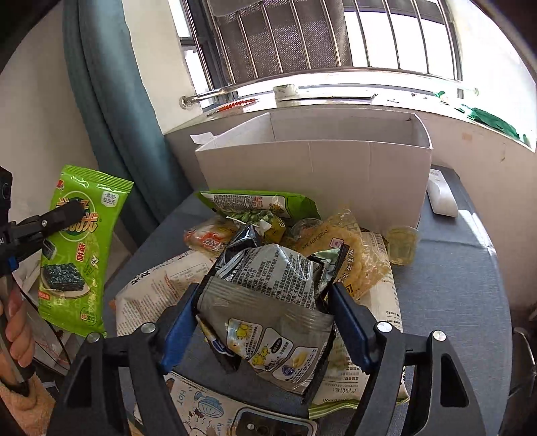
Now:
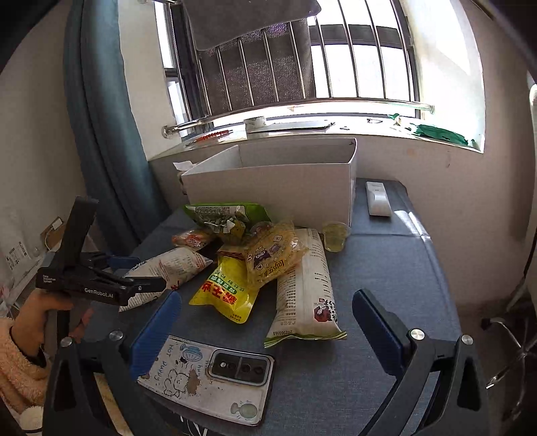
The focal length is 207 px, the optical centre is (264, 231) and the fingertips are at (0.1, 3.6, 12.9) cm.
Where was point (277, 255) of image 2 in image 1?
[341, 276]
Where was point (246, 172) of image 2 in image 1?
[286, 148]
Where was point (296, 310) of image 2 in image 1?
[359, 373]
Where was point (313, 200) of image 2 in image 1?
[378, 192]
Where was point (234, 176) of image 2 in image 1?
[269, 153]
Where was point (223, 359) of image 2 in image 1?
[250, 420]
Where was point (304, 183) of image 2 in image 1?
[368, 169]
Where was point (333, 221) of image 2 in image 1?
[403, 224]
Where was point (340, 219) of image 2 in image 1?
[411, 220]
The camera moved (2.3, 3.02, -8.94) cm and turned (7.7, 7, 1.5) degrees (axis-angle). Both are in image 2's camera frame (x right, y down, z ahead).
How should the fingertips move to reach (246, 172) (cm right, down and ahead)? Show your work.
In image 1: (286, 148)
Lens distortion: too large to triangulate
Depth ≈ 30.1 cm
Right of the camera ≈ -2.7 cm
Down from the camera ≈ -9.0 cm
From the fingertips = (right, down, depth) - fingertips = (-2.7, -9.0, 30.1) - (0.1, 3.6, 12.9) = (-2.8, -12.6, 17.2) cm
Between the fingers? no
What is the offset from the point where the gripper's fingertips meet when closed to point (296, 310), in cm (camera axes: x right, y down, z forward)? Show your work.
In image 1: (359, 373)
Lens distortion: too large to triangulate
Depth ≈ 18.4 cm
Right of the camera ≈ 3.0 cm
Down from the camera ≈ 7.4 cm
From the fingertips = (right, down, depth) - fingertips = (3.0, 7.4, 18.4) - (0.1, 3.6, 12.9) = (2.9, 3.8, 5.5) cm
Between the fingers? no
